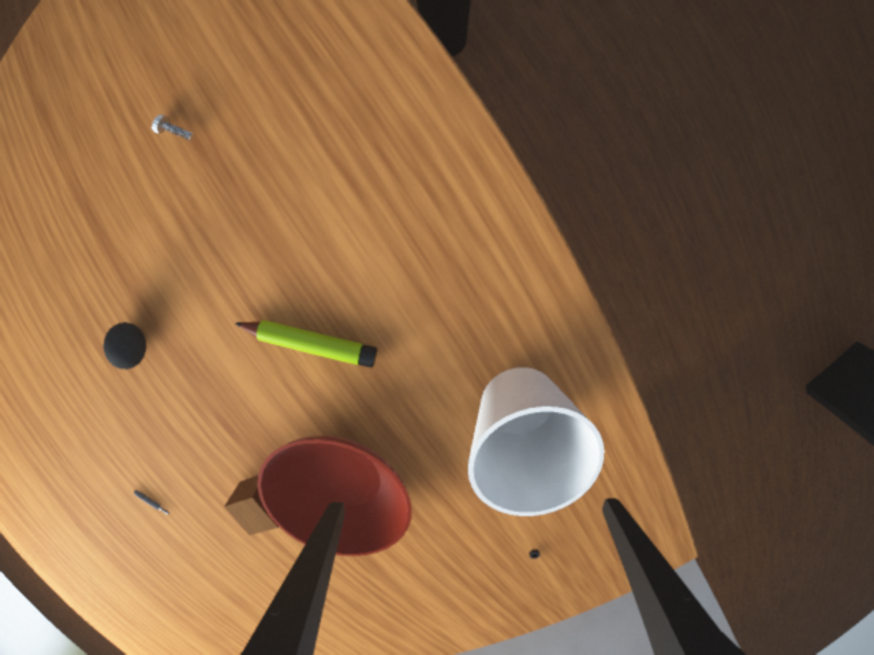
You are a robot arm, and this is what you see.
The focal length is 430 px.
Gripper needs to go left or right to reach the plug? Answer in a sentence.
Relative to the gripper, the plug is on the left.
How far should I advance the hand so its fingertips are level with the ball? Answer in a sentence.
The forward distance from the fingertips along the gripper's pointing direction to the ball is 15.7 cm.
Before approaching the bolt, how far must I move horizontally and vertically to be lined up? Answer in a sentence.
The in-plane displacement between the gripper axis and the bolt amounts to 20.9 cm left and 15.3 cm up.
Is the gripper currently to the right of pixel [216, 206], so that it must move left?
yes
